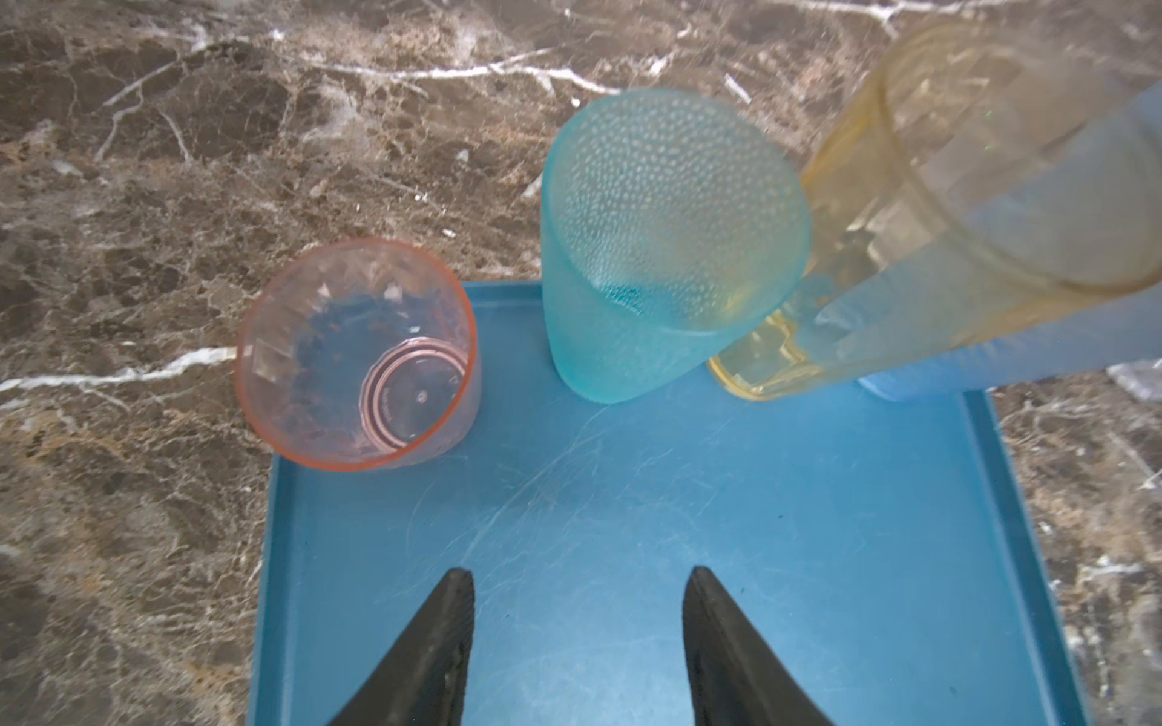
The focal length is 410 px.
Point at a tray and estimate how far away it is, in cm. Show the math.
Position in the image: (841, 500)
Endpoints: (269, 504), (1022, 504)
Apparent span = 1022 − 269 = 753 px
Real span ≈ 38.4 cm
Distance = focal length × real span / apparent span = 410 × 38.4 / 753 = 20.9 cm
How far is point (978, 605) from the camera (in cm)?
21.5
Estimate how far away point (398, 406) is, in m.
0.203
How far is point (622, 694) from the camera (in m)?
0.185
